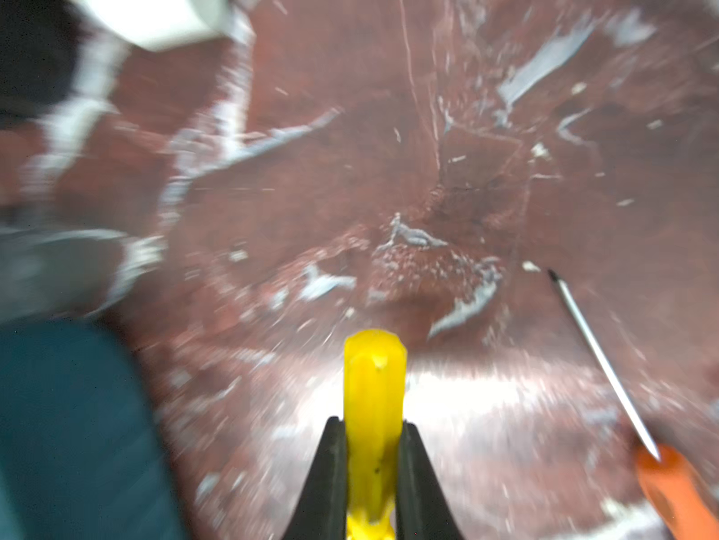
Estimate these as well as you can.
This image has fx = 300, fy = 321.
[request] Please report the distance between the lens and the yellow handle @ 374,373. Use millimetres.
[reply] 75 mm
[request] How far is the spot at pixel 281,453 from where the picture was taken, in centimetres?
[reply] 15.3 cm
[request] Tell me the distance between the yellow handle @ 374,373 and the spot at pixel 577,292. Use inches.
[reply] 3.5 in
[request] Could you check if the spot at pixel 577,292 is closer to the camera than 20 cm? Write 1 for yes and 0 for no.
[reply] 1
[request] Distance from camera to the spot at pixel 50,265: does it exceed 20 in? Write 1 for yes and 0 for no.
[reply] 0
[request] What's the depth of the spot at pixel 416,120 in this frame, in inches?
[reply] 4.5 in
